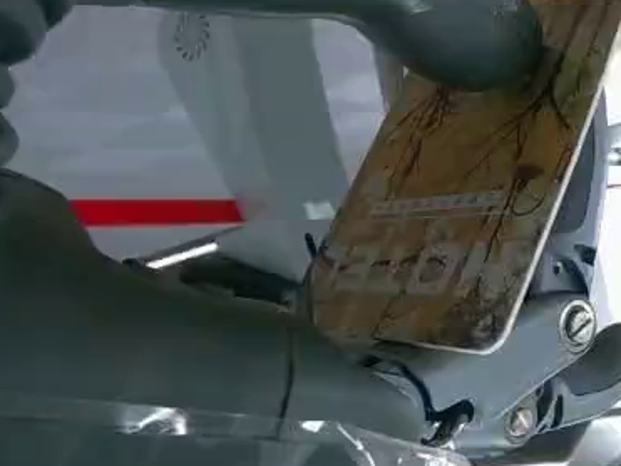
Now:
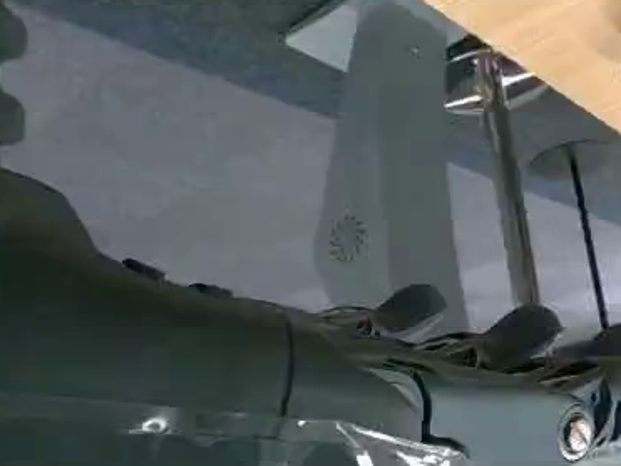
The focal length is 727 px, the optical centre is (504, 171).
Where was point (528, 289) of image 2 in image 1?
[397, 90]
